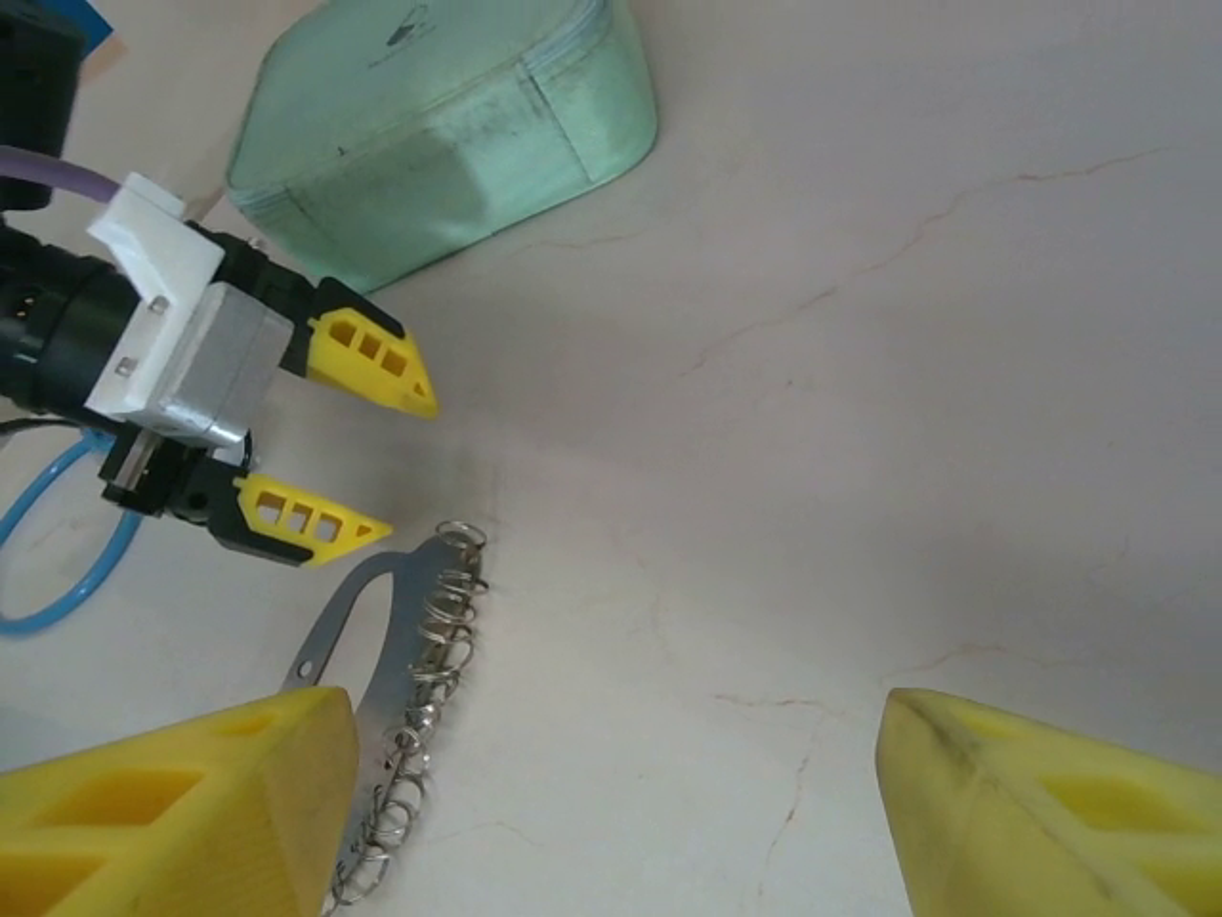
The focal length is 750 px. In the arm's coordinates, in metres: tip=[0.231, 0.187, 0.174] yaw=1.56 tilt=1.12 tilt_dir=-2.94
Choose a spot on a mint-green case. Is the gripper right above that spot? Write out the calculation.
Mint-green case: pixel (417, 125)
Going straight down, the gripper lands at: (833, 870)
Offset right in the image ≈ -0.152 m
Offset up in the image ≈ 0.350 m
Image right, in the arm's axes = (cos(yaw), sin(yaw)) = (cos(1.56), sin(1.56)) = (0.011, 1.000)
Image up, in the arm's axes = (-sin(yaw), cos(yaw)) = (-1.000, 0.011)
Move = offset right * image right + offset up * image up = -0.152 * (0.011, 1.000) + 0.350 * (-1.000, 0.011) = (-0.352, -0.148) m
Goal = tip + move = (0.231, 0.187) + (-0.352, -0.148) = (-0.121, 0.039) m
Length of the move = sqrt((-0.352)^2 + (-0.148)^2) = 0.382 m
Lined up (within 0.02 m)? 0.382 >= 0.02, so no
